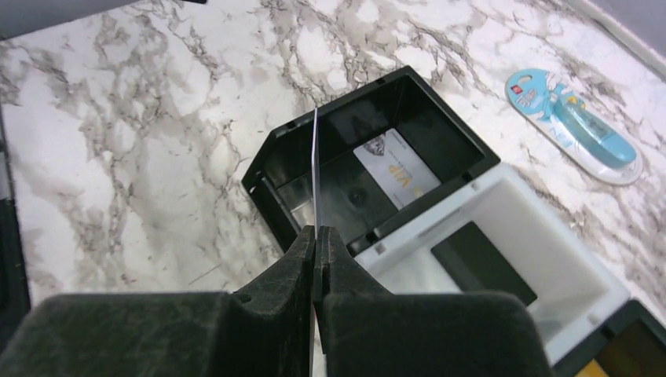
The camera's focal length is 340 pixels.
Estimate the left/right move needed to align the gripper with the white credit card. (in centimeters) Just the number. Positive means right.
Answer: 7
How far does the hand need to go straight ahead to be even with the white credit card? (in centimeters) Just the number.
Answer: 15
